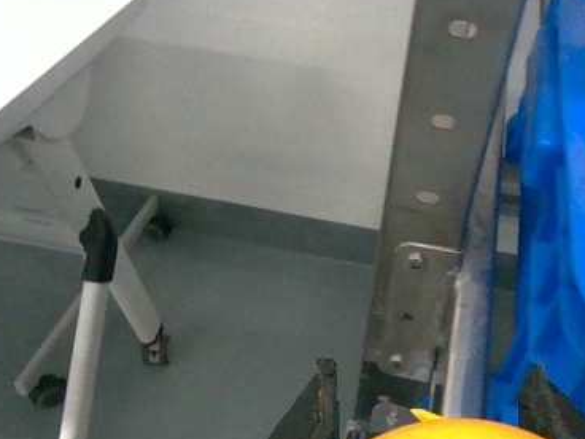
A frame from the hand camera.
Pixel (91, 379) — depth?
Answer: 94.1 centimeters.
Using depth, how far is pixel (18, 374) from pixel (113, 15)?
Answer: 78.2 centimeters.
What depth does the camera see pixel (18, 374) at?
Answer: 127.7 centimeters.
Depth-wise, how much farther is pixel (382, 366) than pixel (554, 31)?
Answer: 11.7 centimeters.
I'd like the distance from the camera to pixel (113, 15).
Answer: 80.7 centimeters.
